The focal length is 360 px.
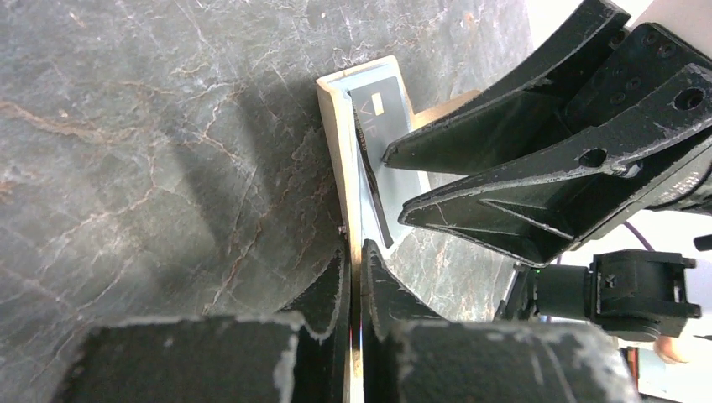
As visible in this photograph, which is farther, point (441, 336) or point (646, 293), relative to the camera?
point (646, 293)

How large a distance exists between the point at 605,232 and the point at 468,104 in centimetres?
9.2

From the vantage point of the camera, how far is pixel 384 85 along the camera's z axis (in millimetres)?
209

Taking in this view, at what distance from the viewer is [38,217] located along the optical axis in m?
0.094

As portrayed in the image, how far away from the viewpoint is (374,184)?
0.195 metres

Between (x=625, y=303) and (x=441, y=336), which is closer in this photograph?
(x=441, y=336)

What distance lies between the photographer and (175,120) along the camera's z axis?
122 millimetres

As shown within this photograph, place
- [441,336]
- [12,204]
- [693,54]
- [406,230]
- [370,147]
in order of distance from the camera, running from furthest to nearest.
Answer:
[406,230], [370,147], [693,54], [12,204], [441,336]

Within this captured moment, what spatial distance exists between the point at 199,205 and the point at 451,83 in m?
0.237

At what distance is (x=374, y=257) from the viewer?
0.397ft

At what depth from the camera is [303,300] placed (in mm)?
86

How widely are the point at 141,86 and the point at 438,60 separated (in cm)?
22.6

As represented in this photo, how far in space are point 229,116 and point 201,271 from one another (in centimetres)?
5.9

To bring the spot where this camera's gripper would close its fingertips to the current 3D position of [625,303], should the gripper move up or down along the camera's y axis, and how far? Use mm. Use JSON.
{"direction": "down", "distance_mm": 79}

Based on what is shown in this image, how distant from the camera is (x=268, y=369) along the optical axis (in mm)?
31

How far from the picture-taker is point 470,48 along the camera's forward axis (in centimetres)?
33.6

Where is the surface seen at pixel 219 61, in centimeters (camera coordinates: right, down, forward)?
(-5.4, -5.3, 13.6)

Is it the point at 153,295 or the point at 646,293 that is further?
the point at 646,293

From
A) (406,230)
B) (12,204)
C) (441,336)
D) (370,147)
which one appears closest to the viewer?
(441,336)

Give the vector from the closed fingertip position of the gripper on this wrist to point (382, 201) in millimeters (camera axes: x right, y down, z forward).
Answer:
(13, -19, 51)

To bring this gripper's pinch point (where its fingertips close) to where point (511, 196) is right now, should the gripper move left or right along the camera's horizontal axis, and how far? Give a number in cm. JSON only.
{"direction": "right", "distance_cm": 6.9}

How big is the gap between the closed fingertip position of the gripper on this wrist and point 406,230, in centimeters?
8.8

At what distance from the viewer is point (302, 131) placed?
16.8 cm

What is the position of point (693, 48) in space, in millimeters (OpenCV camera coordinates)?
(129, -60, 140)

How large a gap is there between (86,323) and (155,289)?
0.064 ft

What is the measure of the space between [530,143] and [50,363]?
21.4 cm

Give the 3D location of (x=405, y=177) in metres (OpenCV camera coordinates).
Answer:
(0.027, -0.015, 0.224)
